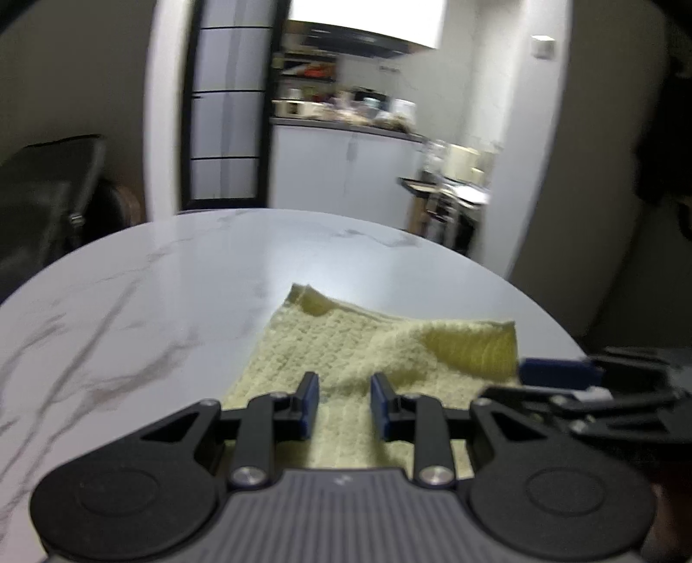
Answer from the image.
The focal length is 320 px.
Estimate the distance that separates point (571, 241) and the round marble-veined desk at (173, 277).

It comes to 132.2 centimetres.

